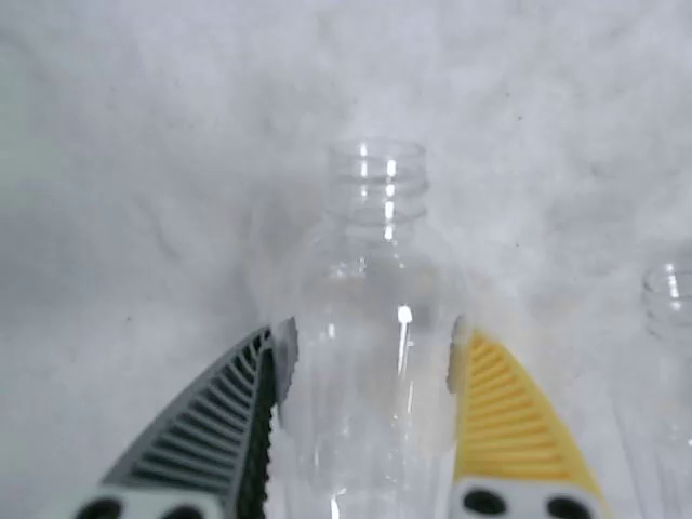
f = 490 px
**Let me know the depth of pixel (469, 329). Roughly is fine.**
~13 cm

**What distance separates pixel (470, 254) from the camera? Roughly is fine.**
~12 cm

**What's the camera depth reading for pixel (27, 399)? Roughly is fine.**
~14 cm

**How far off is pixel (271, 396) from whoever took this picture? Roughly is fine.**
~12 cm

